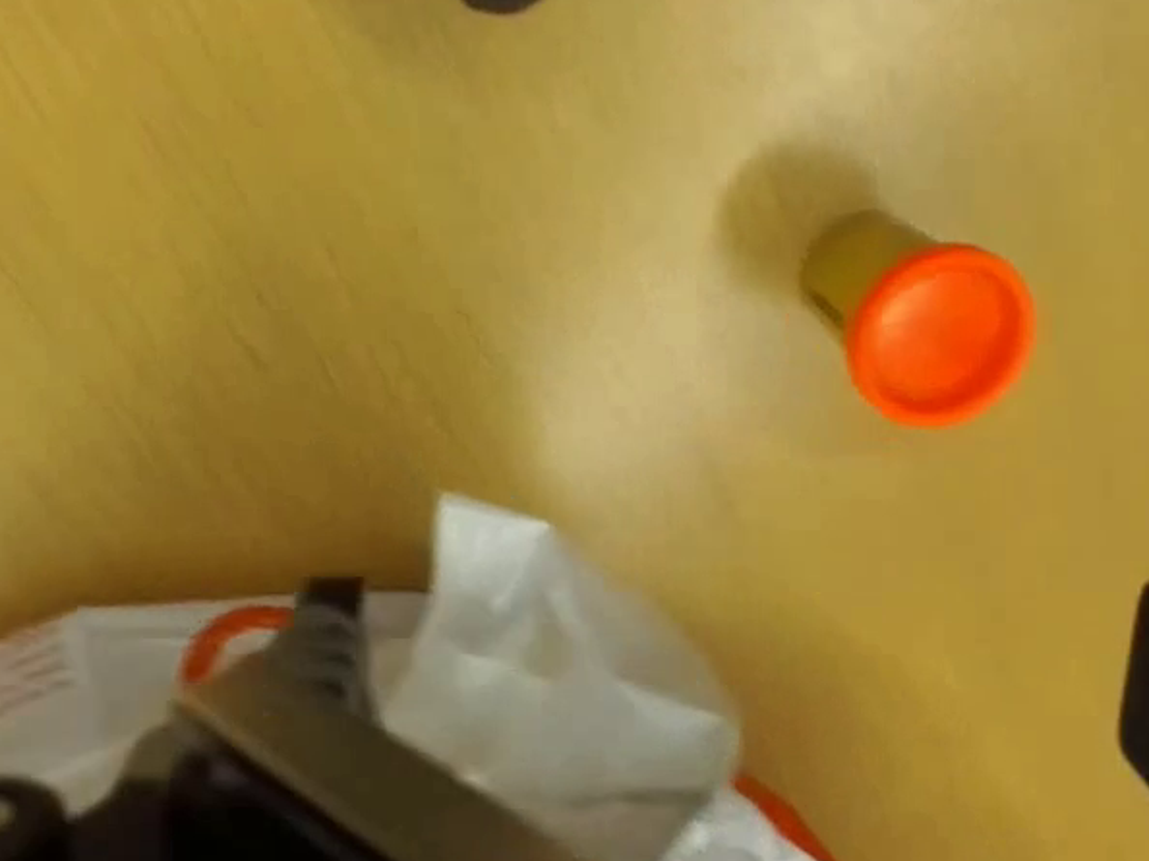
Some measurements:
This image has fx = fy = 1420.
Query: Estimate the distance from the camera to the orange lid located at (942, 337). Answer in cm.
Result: 38.2
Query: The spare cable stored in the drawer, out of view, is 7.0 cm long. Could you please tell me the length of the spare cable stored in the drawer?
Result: The spare cable is 7.0 cm long.
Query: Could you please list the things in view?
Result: There is a small container with an orange lid, crumpled white material with red-orange parts, part of a gripper, and bits of dark objects at the edges, all over a yellowish-brown surface.
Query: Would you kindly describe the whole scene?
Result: A small container with a bright orange lid sits on a yellowish-brown surface with a wood-like look. Crumpled white material with some red-orange parts lies along the bottom, partly hidden by a blurry gripper. Small parts of dark objects show at the top and right edges.
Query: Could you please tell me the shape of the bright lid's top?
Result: Round, like a disc
